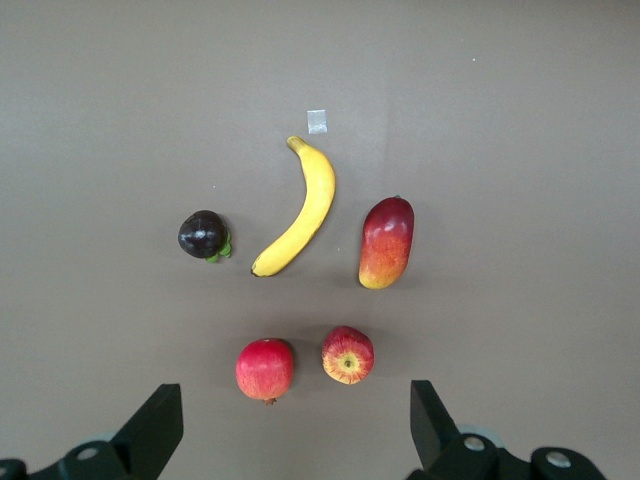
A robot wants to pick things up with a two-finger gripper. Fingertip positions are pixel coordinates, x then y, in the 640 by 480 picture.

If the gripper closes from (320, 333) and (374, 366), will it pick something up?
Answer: Yes

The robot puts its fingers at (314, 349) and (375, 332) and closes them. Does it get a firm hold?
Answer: Yes

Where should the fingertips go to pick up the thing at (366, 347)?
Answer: [[315, 352], [380, 349]]

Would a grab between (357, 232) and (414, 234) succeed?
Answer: Yes

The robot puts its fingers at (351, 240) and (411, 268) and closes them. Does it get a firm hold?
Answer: Yes

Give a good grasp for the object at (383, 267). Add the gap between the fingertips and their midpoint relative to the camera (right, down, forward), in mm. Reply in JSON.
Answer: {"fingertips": [[354, 241], [416, 245]], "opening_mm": 81, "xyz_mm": [80, -1, 501]}

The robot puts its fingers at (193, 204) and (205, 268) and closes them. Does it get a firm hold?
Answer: Yes

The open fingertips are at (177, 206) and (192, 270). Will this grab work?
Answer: No

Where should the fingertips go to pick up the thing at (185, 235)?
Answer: [[192, 205], [217, 266]]

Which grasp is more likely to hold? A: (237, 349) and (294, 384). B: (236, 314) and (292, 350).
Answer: A

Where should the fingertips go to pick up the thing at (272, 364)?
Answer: [[234, 356], [296, 380]]

